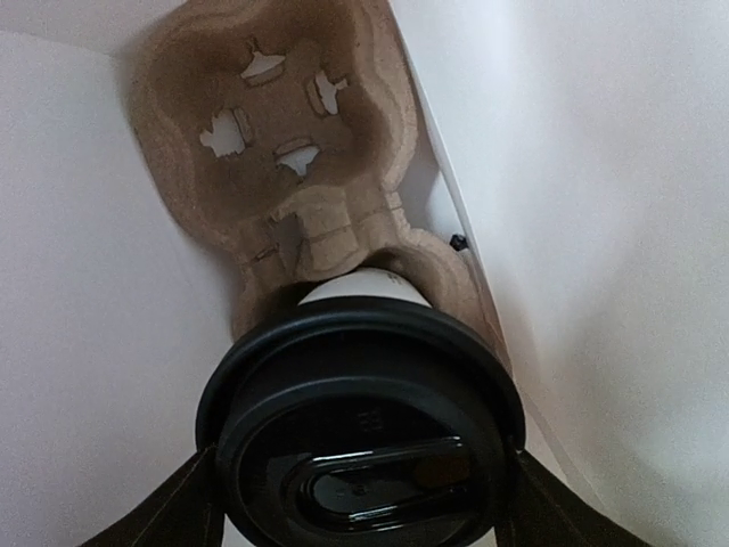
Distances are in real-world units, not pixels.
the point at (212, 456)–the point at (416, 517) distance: 5.3 cm
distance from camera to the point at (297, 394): 7.1 cm
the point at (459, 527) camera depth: 8.0 cm
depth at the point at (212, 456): 8.8 cm
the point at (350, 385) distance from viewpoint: 7.1 cm
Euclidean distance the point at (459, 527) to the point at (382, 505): 2.0 cm
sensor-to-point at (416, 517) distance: 8.1 cm
